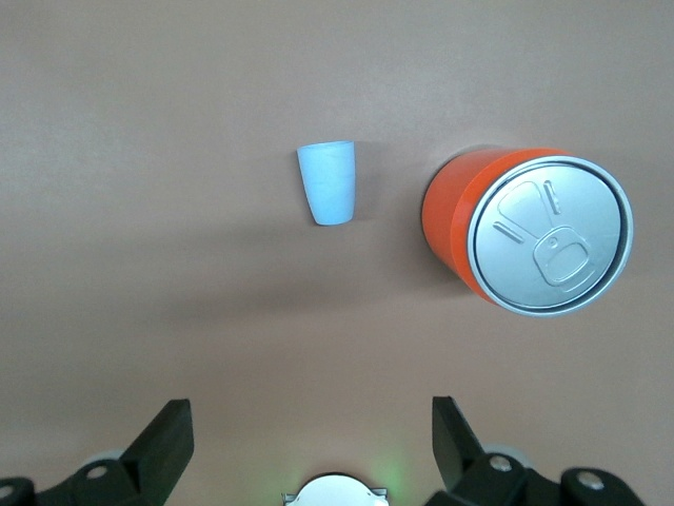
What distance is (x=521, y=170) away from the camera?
39.1 cm

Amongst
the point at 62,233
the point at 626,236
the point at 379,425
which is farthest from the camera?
the point at 379,425

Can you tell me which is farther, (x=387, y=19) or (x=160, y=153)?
(x=160, y=153)

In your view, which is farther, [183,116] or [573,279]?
[183,116]

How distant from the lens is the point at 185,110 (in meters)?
0.567

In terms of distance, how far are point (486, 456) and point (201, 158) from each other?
566mm

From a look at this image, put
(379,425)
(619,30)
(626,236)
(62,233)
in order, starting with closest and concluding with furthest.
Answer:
(626,236) < (619,30) < (62,233) < (379,425)

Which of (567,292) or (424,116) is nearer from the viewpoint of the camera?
(567,292)

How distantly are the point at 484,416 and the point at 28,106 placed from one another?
0.843m

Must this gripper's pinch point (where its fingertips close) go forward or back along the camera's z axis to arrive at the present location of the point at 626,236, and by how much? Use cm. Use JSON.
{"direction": "forward", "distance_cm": 24.0}

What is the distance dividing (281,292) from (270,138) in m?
0.230

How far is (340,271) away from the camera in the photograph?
624 millimetres

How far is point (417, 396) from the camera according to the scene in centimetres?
67.7

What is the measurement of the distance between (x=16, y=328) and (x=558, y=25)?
3.039ft

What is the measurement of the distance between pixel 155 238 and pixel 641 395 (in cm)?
82.1

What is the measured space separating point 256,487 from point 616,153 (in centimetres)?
79.8

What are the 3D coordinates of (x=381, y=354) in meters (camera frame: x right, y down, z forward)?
(0.068, 0.161, 0.658)

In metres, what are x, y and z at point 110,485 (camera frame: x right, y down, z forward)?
(-0.056, 0.056, 0.099)

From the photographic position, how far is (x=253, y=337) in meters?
0.655

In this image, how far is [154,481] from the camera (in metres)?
0.120

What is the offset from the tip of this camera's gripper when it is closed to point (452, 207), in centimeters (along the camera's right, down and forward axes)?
(13.6, -11.3, 29.1)

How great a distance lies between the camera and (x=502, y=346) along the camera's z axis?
65.0 cm

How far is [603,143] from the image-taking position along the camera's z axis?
22.29 inches

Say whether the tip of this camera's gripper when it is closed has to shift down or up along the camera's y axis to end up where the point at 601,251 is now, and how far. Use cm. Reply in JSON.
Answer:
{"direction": "up", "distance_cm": 6.3}

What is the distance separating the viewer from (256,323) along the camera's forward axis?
64.8 cm

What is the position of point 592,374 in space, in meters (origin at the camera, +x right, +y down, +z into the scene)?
(0.412, 0.196, 0.659)

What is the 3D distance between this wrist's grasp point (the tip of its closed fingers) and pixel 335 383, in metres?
0.532
